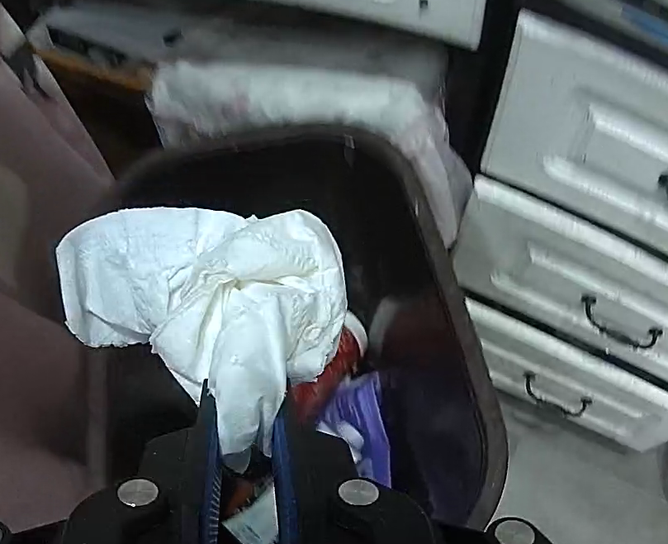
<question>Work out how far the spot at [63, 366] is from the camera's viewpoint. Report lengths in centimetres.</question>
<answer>23.5</answer>
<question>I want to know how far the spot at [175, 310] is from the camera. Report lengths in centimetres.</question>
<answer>12.6</answer>
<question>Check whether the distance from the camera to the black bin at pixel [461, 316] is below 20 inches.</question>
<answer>yes</answer>
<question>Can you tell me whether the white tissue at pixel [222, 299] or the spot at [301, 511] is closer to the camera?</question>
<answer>spot at [301, 511]</answer>
